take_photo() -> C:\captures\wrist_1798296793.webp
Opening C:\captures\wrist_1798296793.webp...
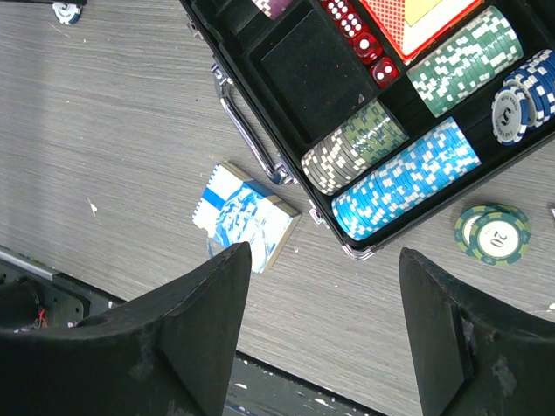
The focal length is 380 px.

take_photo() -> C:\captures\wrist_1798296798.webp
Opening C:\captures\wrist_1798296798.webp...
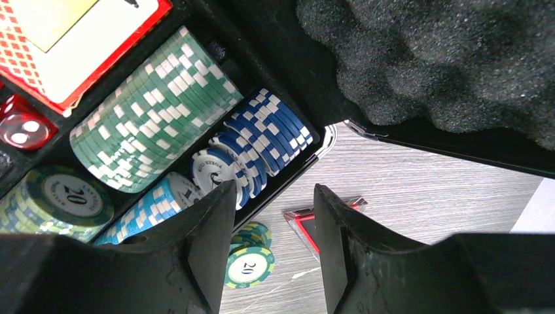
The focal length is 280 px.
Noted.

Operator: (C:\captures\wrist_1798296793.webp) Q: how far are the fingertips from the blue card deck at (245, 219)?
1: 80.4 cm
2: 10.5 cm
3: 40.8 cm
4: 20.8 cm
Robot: 4
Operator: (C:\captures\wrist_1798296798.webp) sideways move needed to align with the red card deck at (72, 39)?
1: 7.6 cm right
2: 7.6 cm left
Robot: 2
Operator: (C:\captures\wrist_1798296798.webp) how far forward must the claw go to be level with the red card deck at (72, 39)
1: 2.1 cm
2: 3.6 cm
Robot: 1
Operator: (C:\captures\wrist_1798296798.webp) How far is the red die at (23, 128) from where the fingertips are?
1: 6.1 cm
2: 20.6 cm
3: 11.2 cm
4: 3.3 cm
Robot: 3
